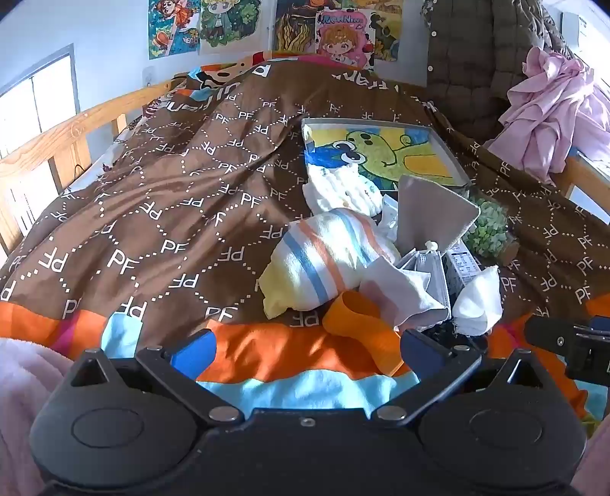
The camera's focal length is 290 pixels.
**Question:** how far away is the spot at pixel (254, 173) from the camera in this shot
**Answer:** Estimated at 50.2 cm.

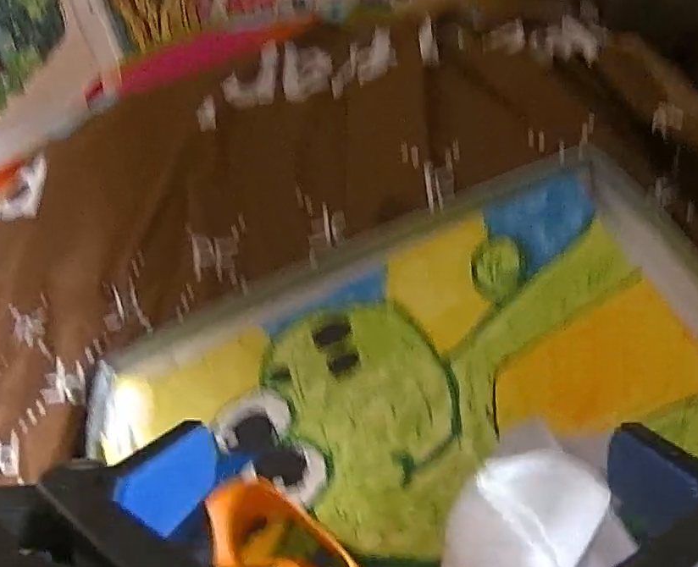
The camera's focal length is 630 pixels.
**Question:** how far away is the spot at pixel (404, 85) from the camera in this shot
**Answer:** Estimated at 44.9 cm.

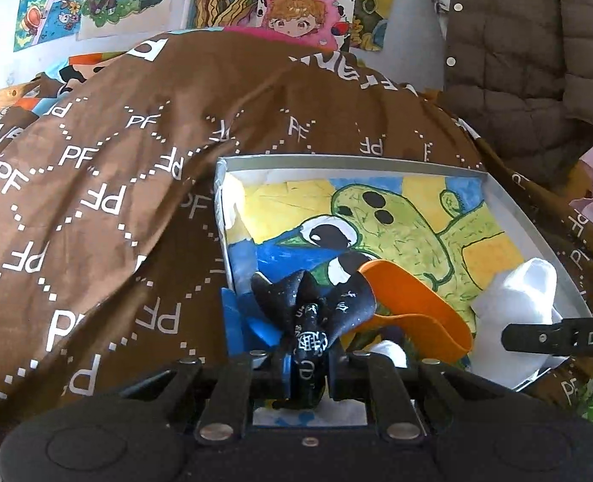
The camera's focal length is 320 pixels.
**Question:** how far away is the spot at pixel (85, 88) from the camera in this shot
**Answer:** Estimated at 27.0 cm.

